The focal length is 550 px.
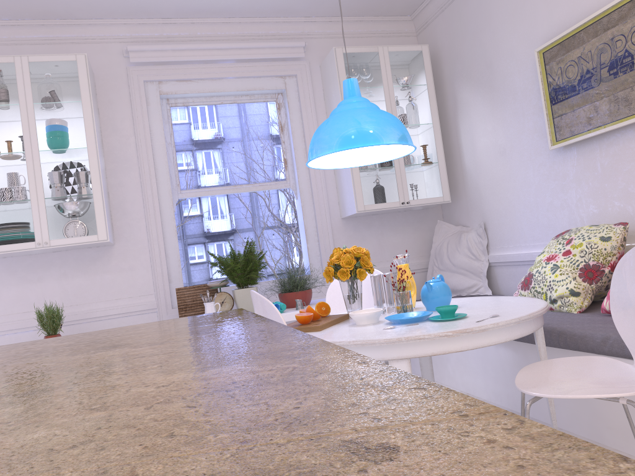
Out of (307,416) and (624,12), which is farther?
(624,12)

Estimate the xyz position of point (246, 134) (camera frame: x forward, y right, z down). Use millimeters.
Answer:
(4593, -593, -862)

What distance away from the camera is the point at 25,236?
3.60 m

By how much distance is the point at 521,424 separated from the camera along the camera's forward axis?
0.26 meters

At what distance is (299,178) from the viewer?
4.57 meters

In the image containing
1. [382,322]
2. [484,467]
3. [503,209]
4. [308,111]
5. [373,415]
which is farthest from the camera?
[308,111]

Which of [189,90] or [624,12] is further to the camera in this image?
[189,90]

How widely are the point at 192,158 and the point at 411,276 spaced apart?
2.60 meters

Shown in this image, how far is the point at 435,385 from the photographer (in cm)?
35

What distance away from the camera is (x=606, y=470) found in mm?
199

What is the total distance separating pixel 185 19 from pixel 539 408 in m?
3.68

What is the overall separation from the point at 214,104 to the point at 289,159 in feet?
2.52

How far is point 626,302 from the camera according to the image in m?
1.85

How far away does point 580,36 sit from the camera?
9.94 ft

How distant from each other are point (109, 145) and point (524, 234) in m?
3.10

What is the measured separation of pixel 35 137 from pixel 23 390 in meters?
3.60

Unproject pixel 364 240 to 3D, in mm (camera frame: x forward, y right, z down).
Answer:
(4651, 401, 24)

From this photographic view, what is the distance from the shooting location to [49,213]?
12.0 ft

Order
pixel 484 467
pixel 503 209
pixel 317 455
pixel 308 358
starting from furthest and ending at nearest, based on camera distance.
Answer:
pixel 503 209 > pixel 308 358 > pixel 317 455 > pixel 484 467

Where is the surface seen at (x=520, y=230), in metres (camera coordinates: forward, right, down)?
(3.84, 1.42, -0.05)

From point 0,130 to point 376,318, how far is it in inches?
113

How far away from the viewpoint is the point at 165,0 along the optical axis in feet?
13.1

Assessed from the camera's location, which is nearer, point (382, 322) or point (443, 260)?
point (382, 322)
